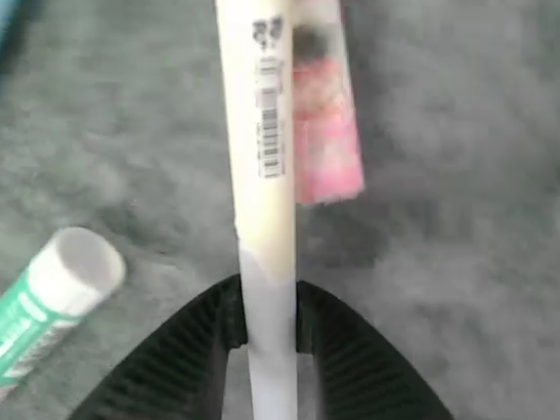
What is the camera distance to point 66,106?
0.110 metres

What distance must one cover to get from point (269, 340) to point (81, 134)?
0.068m

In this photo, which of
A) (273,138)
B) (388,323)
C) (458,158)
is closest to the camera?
(273,138)

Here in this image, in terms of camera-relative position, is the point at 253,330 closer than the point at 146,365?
No

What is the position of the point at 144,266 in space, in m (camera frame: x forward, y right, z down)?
(0.128, -0.037, 0.016)

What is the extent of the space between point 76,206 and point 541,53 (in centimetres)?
11.6

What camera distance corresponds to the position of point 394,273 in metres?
0.125

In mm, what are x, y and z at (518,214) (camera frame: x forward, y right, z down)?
(116, 61, 1)

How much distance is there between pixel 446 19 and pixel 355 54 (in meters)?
0.020

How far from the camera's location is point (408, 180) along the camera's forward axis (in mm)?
114

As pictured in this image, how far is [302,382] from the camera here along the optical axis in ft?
0.460

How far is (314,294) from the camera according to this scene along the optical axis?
120 millimetres

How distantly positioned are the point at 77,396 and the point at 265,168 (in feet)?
0.358

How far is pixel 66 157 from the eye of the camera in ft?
0.380

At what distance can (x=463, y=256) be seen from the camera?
0.399ft

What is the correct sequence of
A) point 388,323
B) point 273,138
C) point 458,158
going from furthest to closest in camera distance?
1. point 388,323
2. point 458,158
3. point 273,138

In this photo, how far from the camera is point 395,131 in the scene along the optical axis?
0.357ft

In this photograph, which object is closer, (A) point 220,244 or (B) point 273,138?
(B) point 273,138

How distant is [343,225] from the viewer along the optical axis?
4.72 inches

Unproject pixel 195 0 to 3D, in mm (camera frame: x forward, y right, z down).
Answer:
(100, -18, -44)

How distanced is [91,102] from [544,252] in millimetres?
119

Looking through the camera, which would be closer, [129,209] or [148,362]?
[148,362]

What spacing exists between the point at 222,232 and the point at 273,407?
0.167 ft
